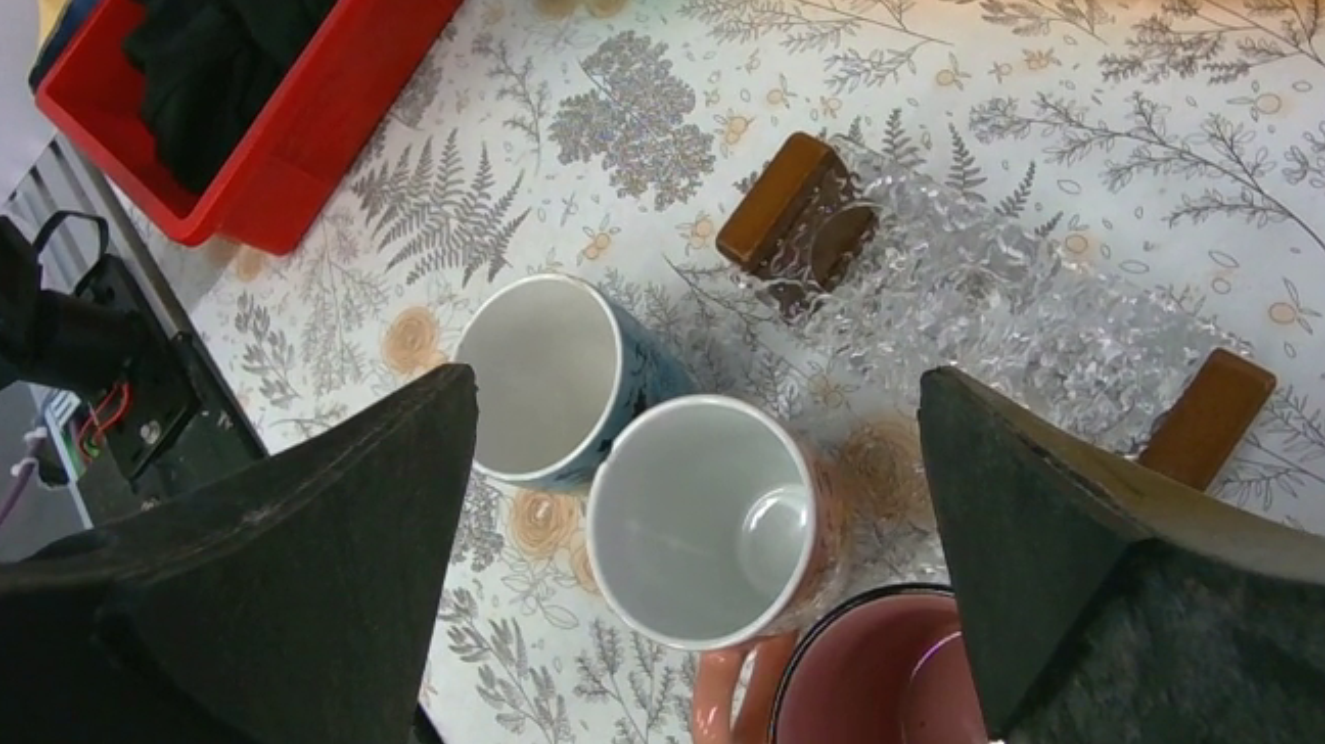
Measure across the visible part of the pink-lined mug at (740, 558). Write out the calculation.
Physical size ≈ 7.9 cm
Edge pixels: (630, 624), (839, 500)
Apparent size = sqrt((839 - 630)^2 + (624 - 500)^2) = 243 px
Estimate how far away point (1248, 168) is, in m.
0.355
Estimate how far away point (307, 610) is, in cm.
8.7
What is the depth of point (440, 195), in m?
0.554
